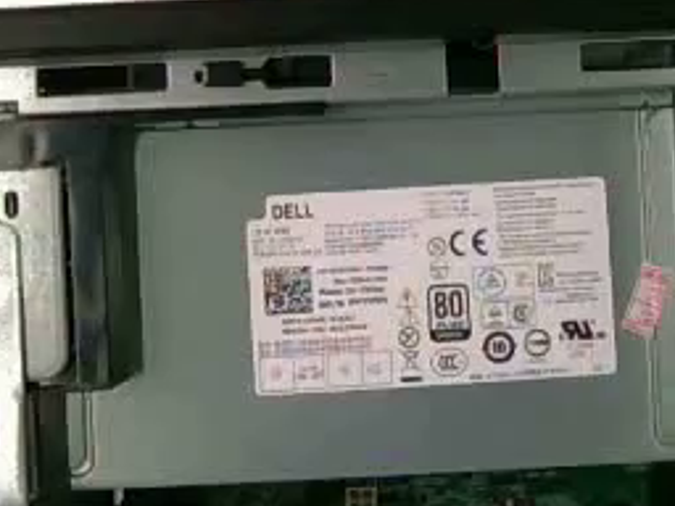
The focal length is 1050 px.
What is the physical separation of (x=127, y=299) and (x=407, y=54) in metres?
0.077

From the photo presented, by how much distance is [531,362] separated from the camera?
0.733 feet

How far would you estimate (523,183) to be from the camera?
221 millimetres

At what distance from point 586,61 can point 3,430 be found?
0.457ft

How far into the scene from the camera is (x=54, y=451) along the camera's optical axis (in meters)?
0.225

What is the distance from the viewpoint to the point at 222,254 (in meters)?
0.225

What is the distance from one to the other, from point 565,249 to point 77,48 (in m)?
0.109

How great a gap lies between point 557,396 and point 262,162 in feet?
0.264

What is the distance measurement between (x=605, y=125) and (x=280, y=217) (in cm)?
7.2

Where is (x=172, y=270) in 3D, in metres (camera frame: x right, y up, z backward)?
(-0.035, -0.003, -0.225)

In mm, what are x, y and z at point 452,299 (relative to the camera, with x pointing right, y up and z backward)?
(25, -10, -223)

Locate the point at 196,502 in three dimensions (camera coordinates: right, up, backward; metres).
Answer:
(-0.047, -0.083, -0.362)

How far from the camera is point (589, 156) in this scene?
0.220 metres

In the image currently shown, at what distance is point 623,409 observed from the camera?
0.223 meters

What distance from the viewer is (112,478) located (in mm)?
229

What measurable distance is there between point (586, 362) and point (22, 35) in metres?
0.135

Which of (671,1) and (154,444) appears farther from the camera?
(154,444)

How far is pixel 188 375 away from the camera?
22.7 cm

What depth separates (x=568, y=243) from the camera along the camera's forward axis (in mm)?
221
